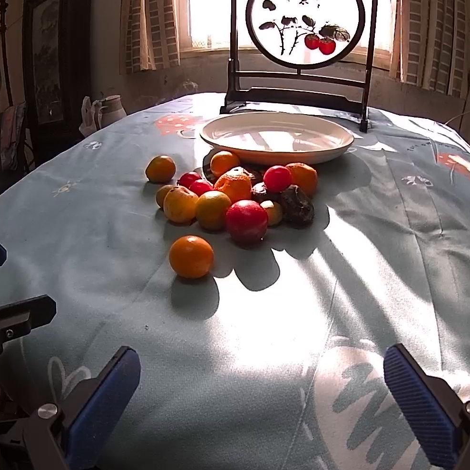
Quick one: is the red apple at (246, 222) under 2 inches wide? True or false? True
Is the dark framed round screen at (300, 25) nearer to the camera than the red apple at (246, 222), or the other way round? The red apple
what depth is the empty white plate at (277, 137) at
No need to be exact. About 50 centimeters
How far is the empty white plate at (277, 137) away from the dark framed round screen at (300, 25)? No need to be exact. About 35 centimeters
